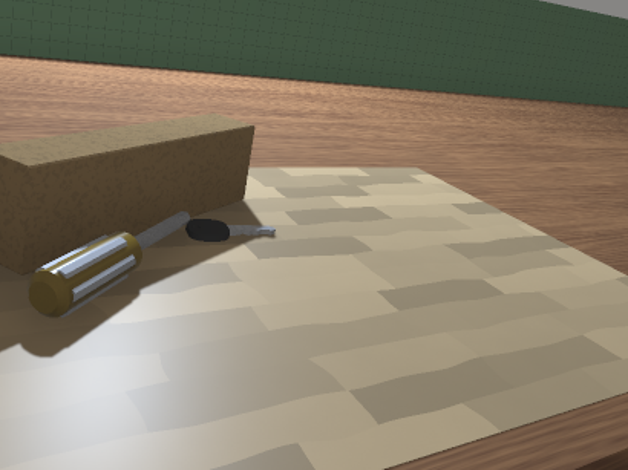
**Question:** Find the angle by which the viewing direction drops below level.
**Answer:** 21 deg

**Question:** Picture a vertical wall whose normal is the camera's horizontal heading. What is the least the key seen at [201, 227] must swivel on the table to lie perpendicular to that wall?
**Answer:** 64 deg

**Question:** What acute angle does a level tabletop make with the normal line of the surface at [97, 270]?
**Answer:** 37 deg

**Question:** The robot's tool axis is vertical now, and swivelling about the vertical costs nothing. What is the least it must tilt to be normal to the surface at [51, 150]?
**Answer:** 0 deg

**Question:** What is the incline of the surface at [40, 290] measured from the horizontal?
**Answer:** 88 deg

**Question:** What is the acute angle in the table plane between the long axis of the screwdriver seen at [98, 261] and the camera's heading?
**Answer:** 15 deg

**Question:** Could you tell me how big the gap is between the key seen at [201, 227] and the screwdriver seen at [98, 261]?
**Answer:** 4 millimeters

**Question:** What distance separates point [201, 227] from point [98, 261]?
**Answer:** 89 millimeters

